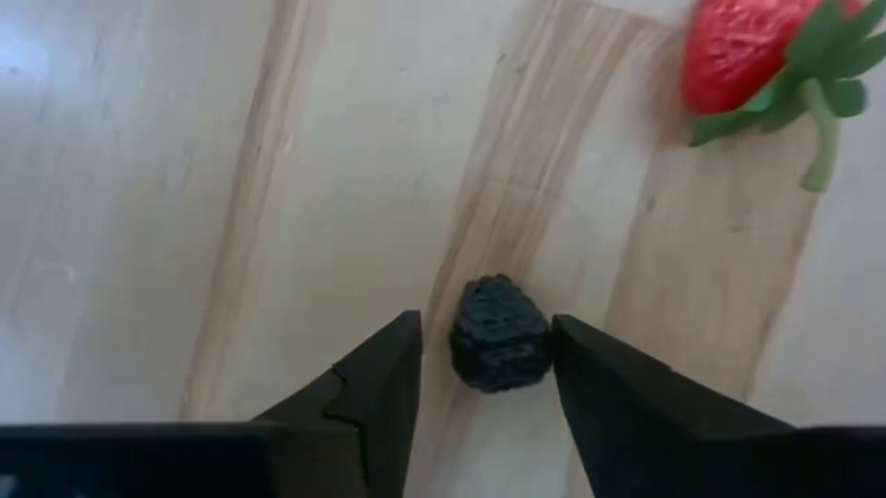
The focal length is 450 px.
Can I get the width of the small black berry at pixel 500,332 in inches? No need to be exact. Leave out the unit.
1
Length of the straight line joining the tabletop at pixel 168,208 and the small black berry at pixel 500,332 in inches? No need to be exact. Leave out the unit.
3
